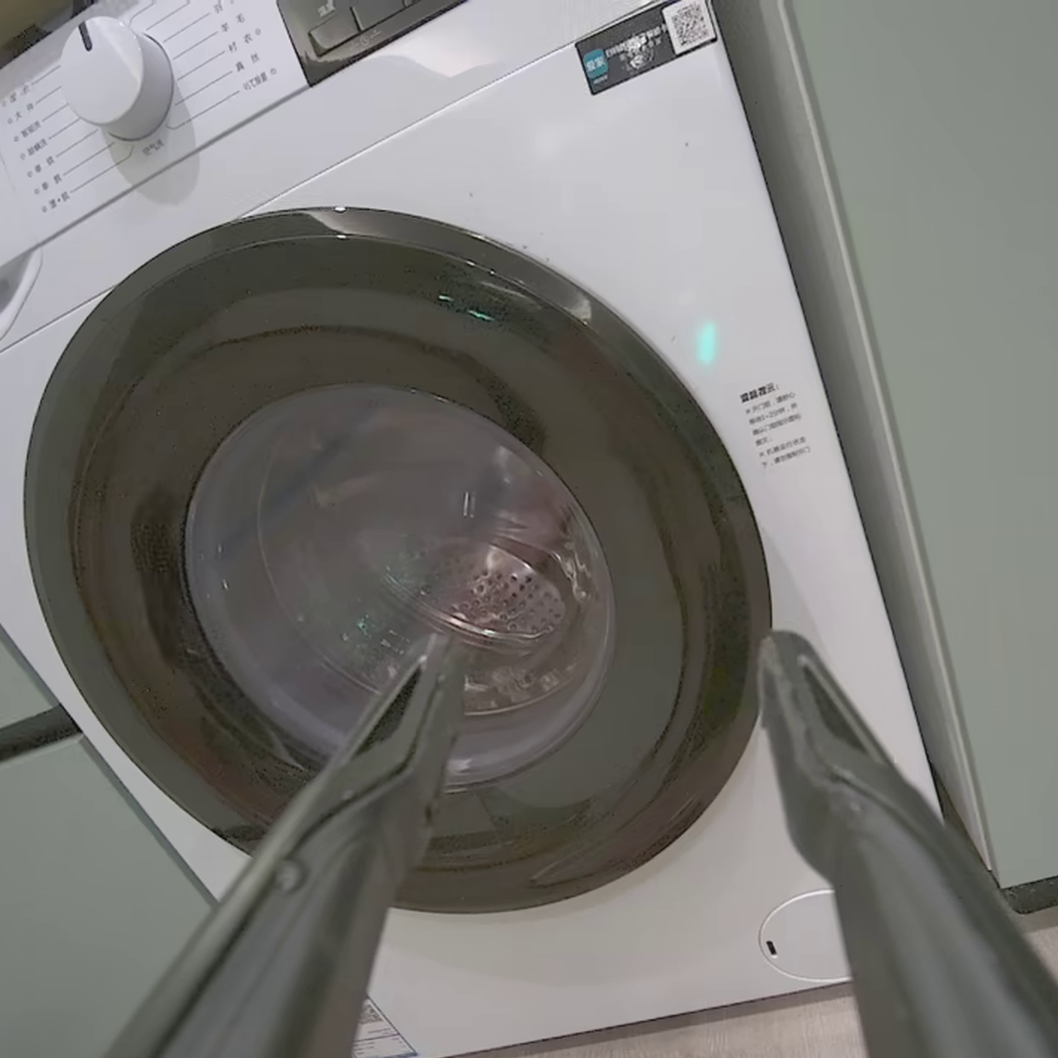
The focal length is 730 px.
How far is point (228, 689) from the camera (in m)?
0.539
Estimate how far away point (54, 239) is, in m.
0.434
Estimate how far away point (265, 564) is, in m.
0.515
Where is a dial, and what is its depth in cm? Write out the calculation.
Location: (115, 72)
Endpoints: (63, 48), (169, 109)
Size in the image = √((169 - 63)² + (109 - 48)²) = 122 px
Physical size ≈ 6.4 cm
Distance = focal length · physical size / size in the image = 730 · 6.4 / 122 = 38.3 cm
